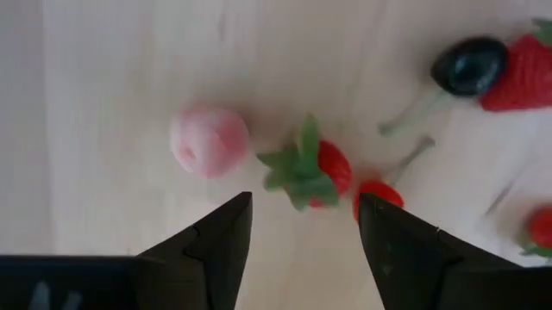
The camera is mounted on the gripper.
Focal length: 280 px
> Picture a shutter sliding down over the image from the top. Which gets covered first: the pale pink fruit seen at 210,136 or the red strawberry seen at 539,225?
the pale pink fruit
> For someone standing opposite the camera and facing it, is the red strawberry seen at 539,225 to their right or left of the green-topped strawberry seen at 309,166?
left
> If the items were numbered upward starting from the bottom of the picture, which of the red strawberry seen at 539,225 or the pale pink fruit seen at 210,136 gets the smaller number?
the red strawberry
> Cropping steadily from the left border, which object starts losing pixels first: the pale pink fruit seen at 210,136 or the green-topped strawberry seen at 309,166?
the pale pink fruit
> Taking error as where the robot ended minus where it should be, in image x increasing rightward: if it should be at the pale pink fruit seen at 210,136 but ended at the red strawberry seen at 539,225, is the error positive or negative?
positive
